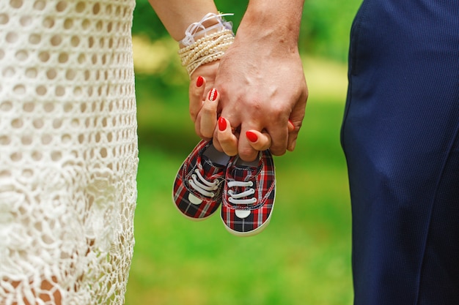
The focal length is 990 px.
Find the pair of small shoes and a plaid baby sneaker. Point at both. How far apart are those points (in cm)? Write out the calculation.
Pair of small shoes: at (226, 189), depth ≈ 102.1 cm
Plaid baby sneaker: at (248, 194), depth ≈ 101.0 cm
Difference across the image ≈ 2.3 cm
Depth difference = 102.1 - 101.0 = 1.1 cm
Straight-line distance = sqrt(difference across the image^2 + depth difference^2) = sqrt(2.3^2 + 1.1^2) = 2.5 cm
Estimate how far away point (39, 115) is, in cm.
81.1
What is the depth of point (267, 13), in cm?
96.7
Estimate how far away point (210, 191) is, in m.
1.059
